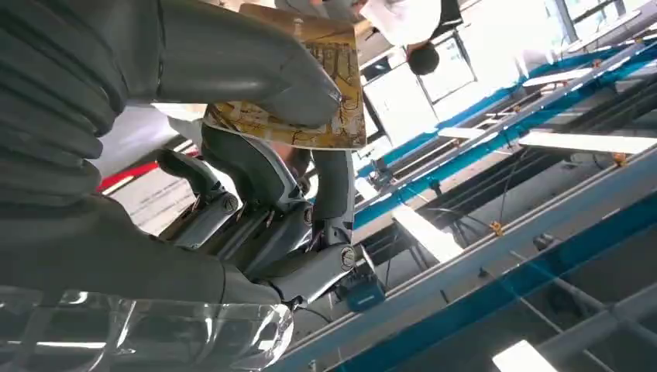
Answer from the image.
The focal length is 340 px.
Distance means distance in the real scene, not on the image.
Going straight from point [419, 235] to point [479, 266] covers 0.81 m.
From point [480, 297] to point [399, 342] it is 0.59 m.
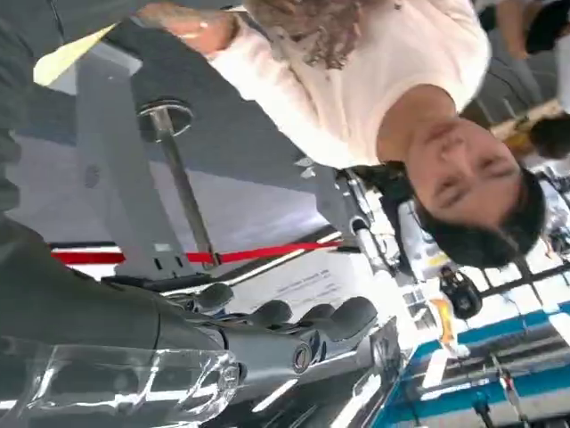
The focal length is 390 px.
Going straight from point [266, 291] to point [482, 96] covers 6.37 m.
From point [146, 267] to point [151, 234] it is 0.13 m.
